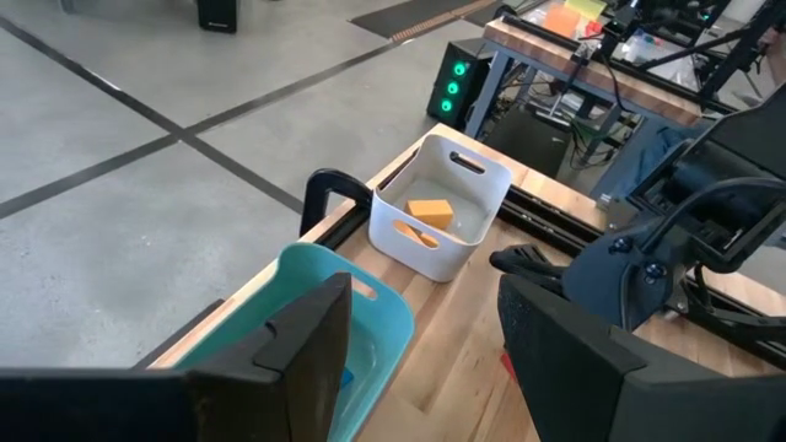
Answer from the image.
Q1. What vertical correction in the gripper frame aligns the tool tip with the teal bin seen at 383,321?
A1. down 0.158 m

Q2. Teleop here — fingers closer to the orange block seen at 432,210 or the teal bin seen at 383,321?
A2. the teal bin

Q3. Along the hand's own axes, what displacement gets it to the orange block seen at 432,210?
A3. right 0.037 m; down 0.107 m; forward 0.407 m

